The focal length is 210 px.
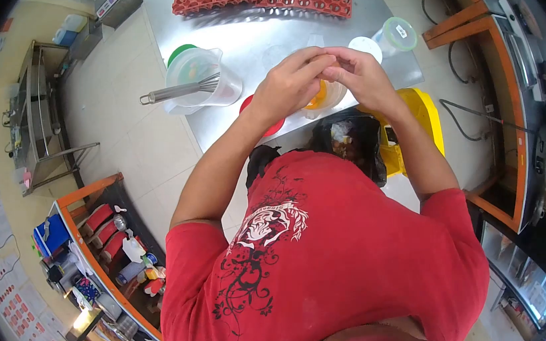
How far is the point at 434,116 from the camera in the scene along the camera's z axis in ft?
1.626

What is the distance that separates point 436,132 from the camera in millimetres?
501

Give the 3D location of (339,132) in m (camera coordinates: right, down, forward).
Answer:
(0.390, -0.227, 1.155)

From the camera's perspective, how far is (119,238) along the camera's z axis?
145.4 cm

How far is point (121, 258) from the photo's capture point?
1435mm

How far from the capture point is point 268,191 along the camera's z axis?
375 millimetres

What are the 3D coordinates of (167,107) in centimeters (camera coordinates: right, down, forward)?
(-23.4, -14.3, 39.9)

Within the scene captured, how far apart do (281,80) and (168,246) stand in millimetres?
311

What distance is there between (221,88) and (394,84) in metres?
0.546

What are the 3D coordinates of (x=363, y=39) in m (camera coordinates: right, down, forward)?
(0.220, -0.327, 0.395)

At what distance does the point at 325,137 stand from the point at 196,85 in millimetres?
648

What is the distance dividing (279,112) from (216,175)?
143mm

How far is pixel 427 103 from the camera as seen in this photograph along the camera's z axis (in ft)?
1.624

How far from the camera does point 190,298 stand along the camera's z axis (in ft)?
0.638

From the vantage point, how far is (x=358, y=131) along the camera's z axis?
1.058 m

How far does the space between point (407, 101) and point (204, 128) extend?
2.728 feet

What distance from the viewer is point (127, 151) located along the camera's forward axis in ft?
5.129
